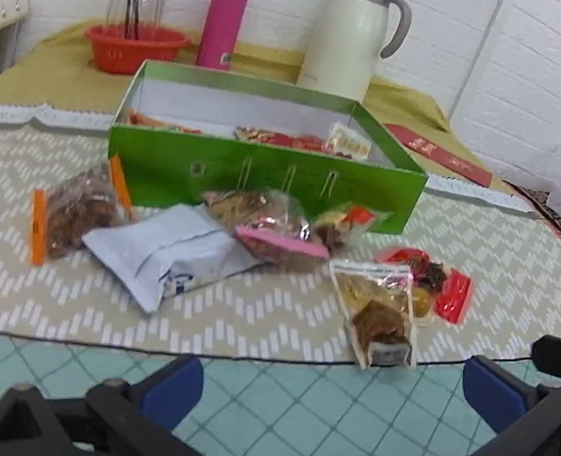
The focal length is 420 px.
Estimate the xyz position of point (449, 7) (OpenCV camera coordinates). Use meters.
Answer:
(0.341, -0.480, 0.766)

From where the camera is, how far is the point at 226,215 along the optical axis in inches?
12.50

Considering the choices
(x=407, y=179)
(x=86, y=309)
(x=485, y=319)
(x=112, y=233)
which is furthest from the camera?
(x=407, y=179)

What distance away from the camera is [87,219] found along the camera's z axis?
26.9 cm

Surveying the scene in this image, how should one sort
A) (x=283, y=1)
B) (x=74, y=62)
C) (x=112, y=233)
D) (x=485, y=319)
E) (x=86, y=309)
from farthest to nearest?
1. (x=283, y=1)
2. (x=74, y=62)
3. (x=485, y=319)
4. (x=112, y=233)
5. (x=86, y=309)

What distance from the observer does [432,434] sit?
0.729 ft

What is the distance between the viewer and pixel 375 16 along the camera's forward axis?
667 millimetres

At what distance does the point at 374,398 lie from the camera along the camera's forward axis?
23.8 centimetres

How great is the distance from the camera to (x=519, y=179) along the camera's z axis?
3.411 ft

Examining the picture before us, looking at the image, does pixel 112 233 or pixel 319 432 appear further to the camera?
pixel 112 233

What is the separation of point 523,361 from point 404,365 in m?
0.127

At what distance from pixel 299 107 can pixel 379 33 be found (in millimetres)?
290

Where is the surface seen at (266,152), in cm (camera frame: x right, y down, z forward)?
(-1.2, -5.9, 33.1)

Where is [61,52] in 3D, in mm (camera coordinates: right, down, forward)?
(-414, -325, 660)

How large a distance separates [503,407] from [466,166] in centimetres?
65.6

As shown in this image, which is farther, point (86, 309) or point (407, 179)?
point (407, 179)

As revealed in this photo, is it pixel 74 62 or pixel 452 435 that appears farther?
pixel 74 62

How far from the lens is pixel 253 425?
206 millimetres

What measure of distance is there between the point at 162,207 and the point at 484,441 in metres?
0.300

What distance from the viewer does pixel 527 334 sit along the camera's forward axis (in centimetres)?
32.7

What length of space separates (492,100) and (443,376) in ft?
2.794

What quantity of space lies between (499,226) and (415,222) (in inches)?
6.17

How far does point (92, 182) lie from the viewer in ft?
0.885
